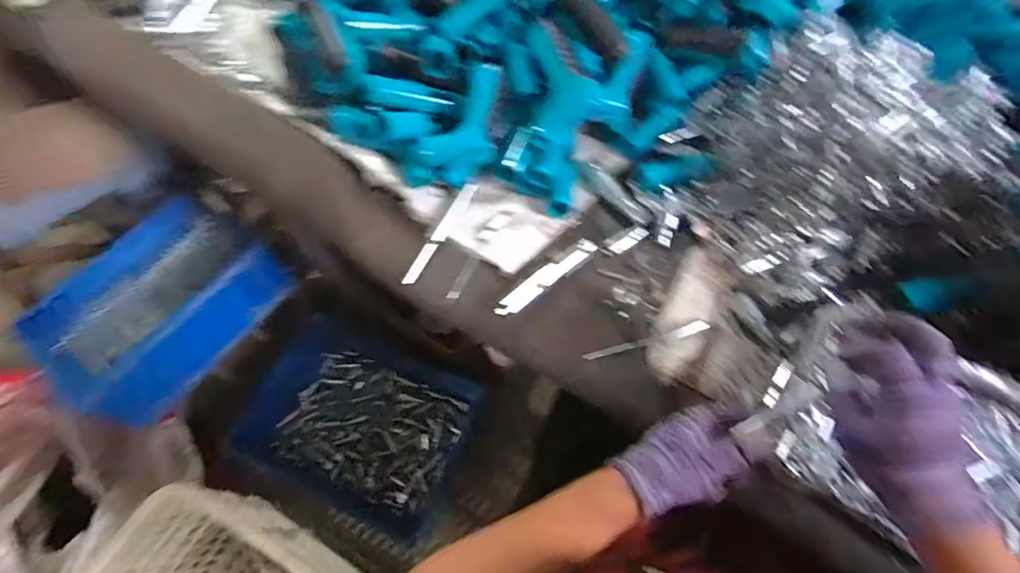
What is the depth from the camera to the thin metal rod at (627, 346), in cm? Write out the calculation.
Opposite edges: (589, 360), (710, 323)
True size parallel to the image plane ≈ 13.0 cm
Apparent size = √((710 - 589)² + (360 - 323)²) = 127 px
Focal length ≈ 470 px
Distance from the camera = focal length × true size / apparent size = 470 × 13.0 / 127 = 48.1 cm
